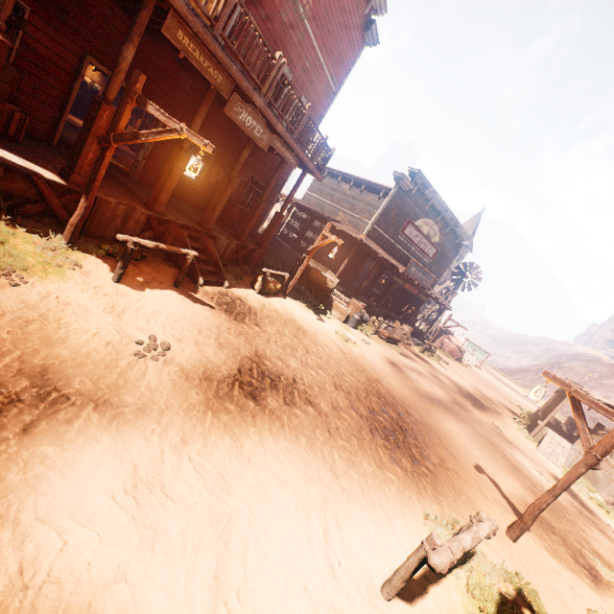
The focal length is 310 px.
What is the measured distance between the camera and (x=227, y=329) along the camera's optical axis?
6.81m

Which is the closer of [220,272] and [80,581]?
[80,581]

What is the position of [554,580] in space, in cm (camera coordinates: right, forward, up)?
(446, 554, -495)

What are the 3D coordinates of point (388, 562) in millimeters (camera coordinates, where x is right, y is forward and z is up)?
(978, 3705, -3086)

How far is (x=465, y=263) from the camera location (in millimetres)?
27859

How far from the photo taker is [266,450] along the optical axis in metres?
4.21

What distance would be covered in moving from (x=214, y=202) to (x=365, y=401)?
7375mm

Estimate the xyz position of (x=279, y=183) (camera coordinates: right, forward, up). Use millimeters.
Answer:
(-1442, 16188, 6500)

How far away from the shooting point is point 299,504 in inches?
147

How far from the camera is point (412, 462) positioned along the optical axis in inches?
250

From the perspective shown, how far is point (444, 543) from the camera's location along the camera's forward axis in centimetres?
319

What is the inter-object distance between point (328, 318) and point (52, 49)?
11.3 metres

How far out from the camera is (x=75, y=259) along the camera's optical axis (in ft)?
18.5

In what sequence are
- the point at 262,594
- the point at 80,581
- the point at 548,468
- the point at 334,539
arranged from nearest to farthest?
the point at 80,581, the point at 262,594, the point at 334,539, the point at 548,468

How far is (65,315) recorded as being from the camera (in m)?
4.23

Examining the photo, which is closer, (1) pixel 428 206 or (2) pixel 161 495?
(2) pixel 161 495

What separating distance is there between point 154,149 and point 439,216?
58.2 feet

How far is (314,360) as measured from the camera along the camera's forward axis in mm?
8211

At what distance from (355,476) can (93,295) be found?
16.7 feet

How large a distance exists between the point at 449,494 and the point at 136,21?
10.6 m

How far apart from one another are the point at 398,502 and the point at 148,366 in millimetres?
4399

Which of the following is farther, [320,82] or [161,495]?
[320,82]

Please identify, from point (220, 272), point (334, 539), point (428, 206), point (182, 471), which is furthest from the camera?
point (428, 206)
